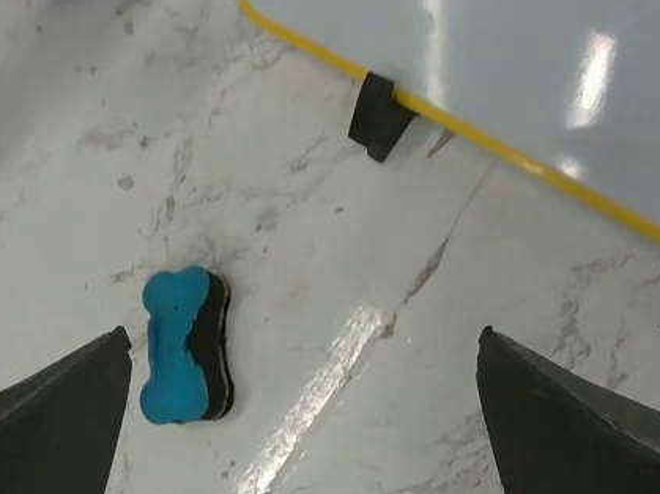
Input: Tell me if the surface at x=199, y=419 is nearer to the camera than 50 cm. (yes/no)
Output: yes
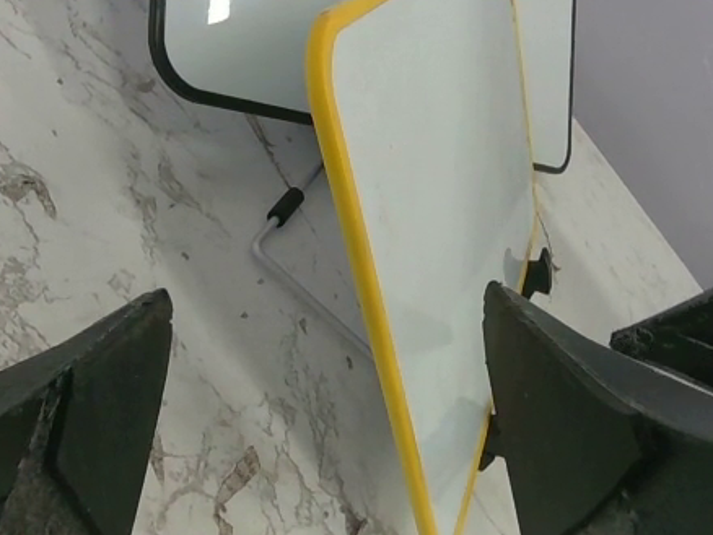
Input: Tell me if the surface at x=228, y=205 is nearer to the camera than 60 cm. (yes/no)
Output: yes
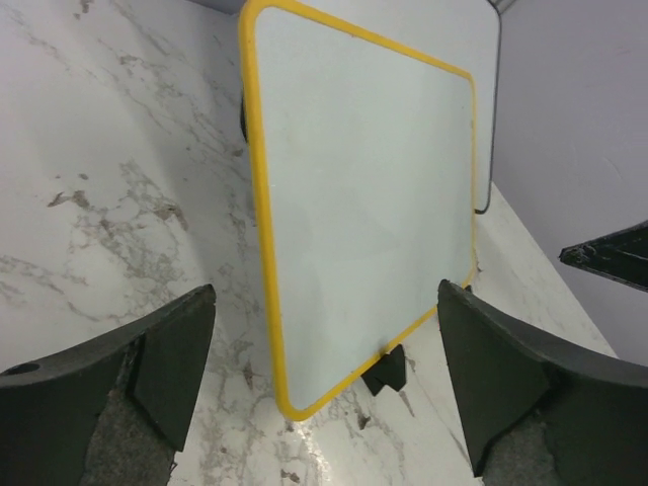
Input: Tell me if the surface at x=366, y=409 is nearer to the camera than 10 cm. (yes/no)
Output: no
